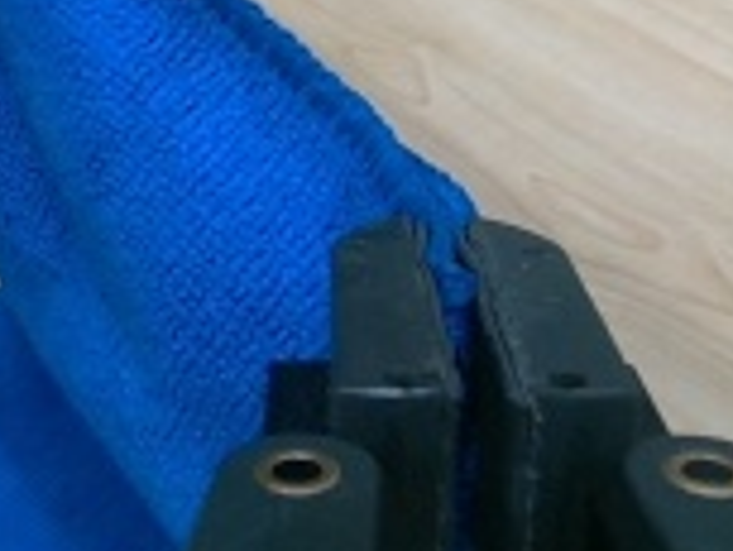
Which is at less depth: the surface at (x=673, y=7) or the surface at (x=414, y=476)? the surface at (x=414, y=476)
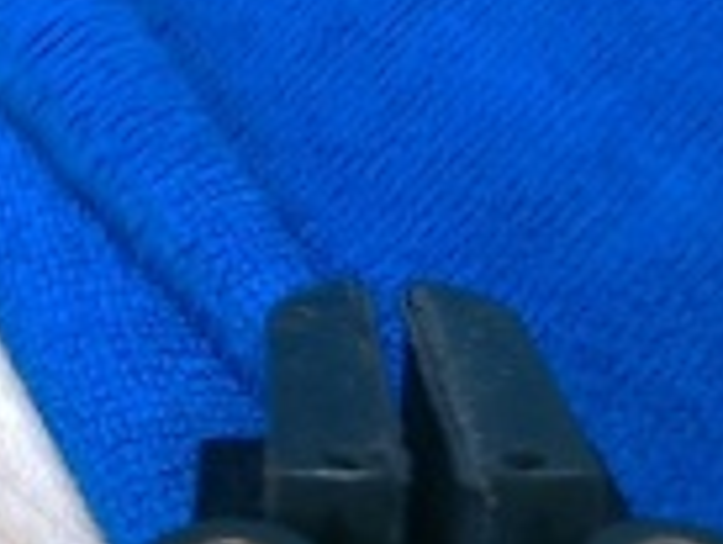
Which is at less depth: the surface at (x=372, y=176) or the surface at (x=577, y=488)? the surface at (x=577, y=488)
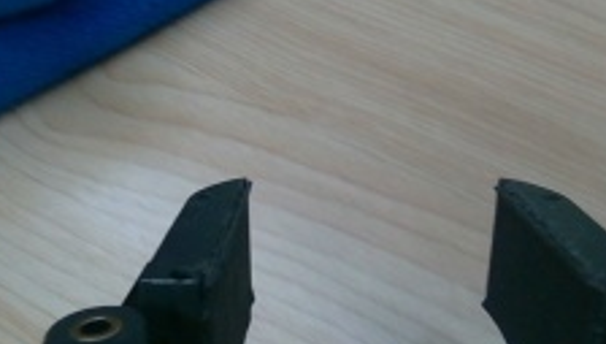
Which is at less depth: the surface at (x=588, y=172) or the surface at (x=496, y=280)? the surface at (x=496, y=280)
